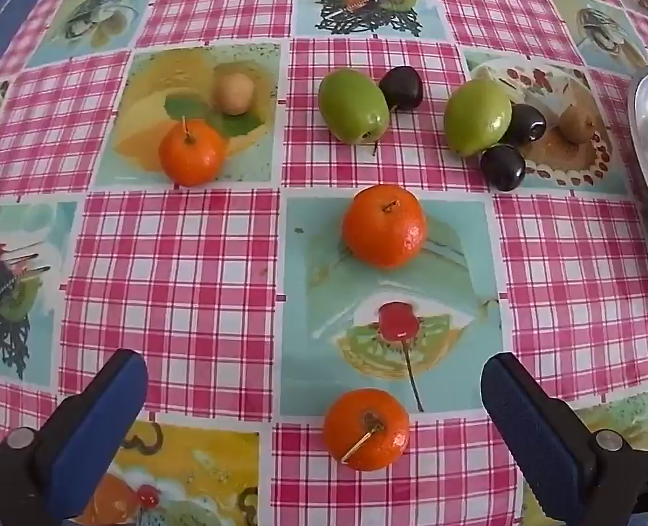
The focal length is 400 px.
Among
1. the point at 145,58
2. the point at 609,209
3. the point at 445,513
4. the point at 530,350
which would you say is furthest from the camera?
the point at 145,58

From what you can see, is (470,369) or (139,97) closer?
(470,369)

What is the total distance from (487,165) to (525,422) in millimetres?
164

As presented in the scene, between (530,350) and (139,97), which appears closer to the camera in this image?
(530,350)

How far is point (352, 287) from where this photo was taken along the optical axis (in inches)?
7.83

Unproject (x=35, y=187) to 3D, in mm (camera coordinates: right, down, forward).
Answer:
(-191, -47, 214)

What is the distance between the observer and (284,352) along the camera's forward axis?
7.44 inches

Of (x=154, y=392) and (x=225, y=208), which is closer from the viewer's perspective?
(x=154, y=392)

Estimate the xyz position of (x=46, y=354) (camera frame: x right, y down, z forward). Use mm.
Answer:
(-155, 54, 183)

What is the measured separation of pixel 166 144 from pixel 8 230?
13.3 cm

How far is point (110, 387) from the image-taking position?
8.2 centimetres

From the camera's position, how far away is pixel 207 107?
0.232 meters

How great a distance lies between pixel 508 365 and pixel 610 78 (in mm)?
310

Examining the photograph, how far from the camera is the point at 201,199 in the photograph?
8.39 inches

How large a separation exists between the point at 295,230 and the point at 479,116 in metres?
0.118

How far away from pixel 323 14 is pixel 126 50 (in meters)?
0.154

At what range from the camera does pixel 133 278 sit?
19.8 centimetres

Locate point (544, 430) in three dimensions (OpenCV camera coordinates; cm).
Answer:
(4.7, 3.6, 7.1)

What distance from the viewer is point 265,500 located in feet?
0.540

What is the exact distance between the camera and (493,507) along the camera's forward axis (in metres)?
0.161

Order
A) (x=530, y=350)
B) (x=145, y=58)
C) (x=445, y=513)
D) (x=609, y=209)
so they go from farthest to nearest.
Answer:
(x=145, y=58) > (x=609, y=209) > (x=530, y=350) > (x=445, y=513)

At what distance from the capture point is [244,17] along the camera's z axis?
25.8 cm

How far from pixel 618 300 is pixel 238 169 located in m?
0.241
